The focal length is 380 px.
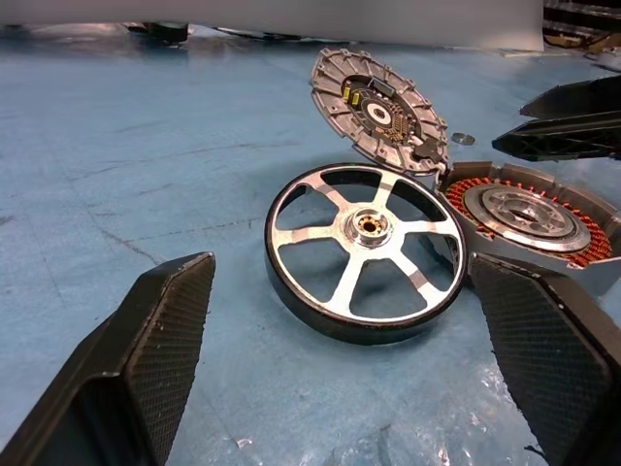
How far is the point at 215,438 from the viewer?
10.6 cm

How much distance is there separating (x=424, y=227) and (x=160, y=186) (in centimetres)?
14.2

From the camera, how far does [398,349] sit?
0.471 ft

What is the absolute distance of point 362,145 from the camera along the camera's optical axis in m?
0.18

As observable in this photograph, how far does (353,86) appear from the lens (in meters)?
0.22

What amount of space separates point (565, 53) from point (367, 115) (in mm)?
1112

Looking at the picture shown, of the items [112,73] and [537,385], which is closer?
[537,385]

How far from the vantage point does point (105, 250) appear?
6.40 inches

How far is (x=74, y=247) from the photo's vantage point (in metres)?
0.16

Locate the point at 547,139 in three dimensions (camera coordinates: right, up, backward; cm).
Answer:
(14.7, 6.0, -23.4)

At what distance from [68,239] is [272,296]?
0.306 ft

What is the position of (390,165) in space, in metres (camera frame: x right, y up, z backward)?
(0.038, 0.034, -0.184)

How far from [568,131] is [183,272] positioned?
23.9cm

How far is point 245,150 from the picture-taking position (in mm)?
264

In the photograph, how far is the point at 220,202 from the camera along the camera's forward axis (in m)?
0.21

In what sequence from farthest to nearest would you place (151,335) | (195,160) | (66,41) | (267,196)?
1. (66,41)
2. (195,160)
3. (267,196)
4. (151,335)

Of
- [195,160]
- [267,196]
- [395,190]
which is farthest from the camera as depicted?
[195,160]

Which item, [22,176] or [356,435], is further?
[22,176]

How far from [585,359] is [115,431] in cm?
7.7

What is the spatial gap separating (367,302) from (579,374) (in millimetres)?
101

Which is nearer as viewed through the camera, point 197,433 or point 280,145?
point 197,433

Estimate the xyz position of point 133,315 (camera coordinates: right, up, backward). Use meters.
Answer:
(-0.032, -0.015, -0.069)

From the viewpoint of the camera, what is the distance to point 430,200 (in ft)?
0.58
